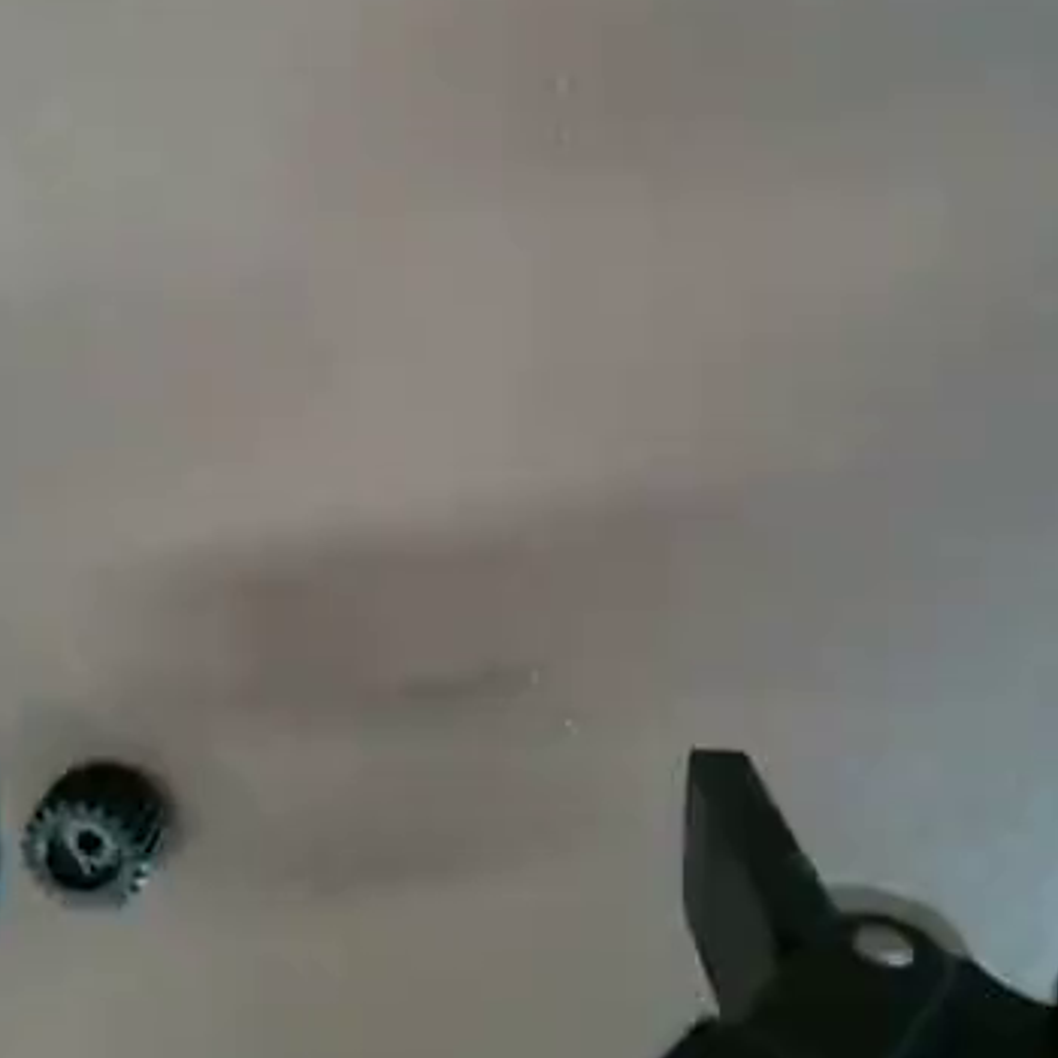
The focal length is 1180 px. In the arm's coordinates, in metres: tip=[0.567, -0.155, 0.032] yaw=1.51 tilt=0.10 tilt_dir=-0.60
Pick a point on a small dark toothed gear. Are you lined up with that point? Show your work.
Small dark toothed gear: at (92, 844)
Spot straight below the gripper: (374, 650)
Offset right in the image ≈ -0.048 m
Offset up in the image ≈ -0.035 m
Image right, in the arm's axes = (cos(yaw), sin(yaw)) = (cos(1.51), sin(1.51)) = (0.061, 0.998)
Image up, in the arm's axes = (-sin(yaw), cos(yaw)) = (-0.998, 0.061)
Move = offset right × image right + offset up × image up = -0.048 × (0.061, 0.998) + (-0.035) × (-0.998, 0.061) = (0.032, -0.050) m
Target = tip + move = (0.567, -0.155) + (0.032, -0.050) = (0.599, -0.205) m
Length of the move = √(0.032² + (-0.050)²) = 0.059 m
Lined up (within 0.02 m)? 0.059 ≥ 0.02, so no
